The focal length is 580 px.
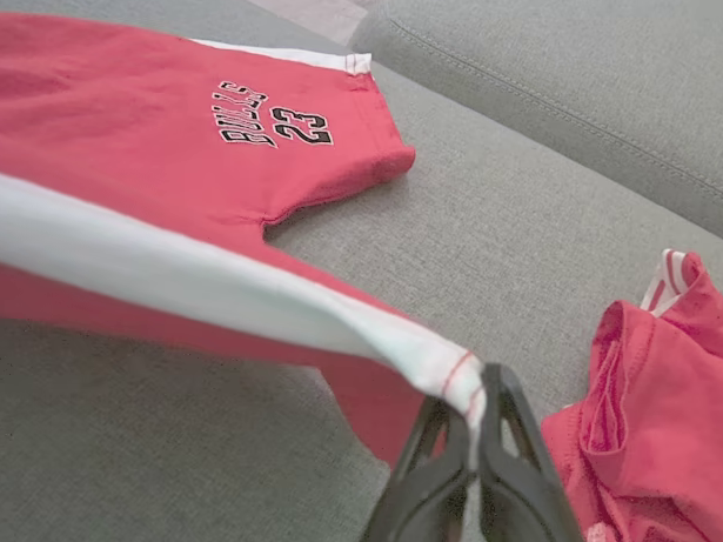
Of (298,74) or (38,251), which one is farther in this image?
(298,74)

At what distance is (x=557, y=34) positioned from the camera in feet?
1.840

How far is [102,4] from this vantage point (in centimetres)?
42.5

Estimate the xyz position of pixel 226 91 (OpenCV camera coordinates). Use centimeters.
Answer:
(-7.2, -9.7, 34.8)

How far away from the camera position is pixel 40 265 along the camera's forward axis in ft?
0.377

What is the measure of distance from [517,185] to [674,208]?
0.224m

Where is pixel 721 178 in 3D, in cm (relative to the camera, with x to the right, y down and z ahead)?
(31.6, -8.5, 47.7)

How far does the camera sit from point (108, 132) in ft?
1.017

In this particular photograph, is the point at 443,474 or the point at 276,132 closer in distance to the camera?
the point at 443,474

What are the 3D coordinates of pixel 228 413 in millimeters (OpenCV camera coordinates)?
(-50, 55, 231)

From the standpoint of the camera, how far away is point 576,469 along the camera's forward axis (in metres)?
0.195

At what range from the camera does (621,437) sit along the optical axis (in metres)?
0.196

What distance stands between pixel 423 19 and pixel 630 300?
383 mm

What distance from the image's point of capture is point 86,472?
215 mm

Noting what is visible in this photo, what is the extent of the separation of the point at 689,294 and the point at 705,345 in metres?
0.025

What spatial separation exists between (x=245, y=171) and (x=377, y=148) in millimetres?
73

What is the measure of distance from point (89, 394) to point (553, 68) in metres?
0.473

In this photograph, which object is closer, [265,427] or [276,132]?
[265,427]

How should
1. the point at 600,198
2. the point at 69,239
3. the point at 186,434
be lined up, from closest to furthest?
the point at 69,239 < the point at 186,434 < the point at 600,198

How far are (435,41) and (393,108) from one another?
0.203m

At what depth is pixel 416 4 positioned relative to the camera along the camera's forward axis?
59.2cm

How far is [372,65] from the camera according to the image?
17.51 inches

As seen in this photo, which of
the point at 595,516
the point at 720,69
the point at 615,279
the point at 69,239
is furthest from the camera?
the point at 720,69
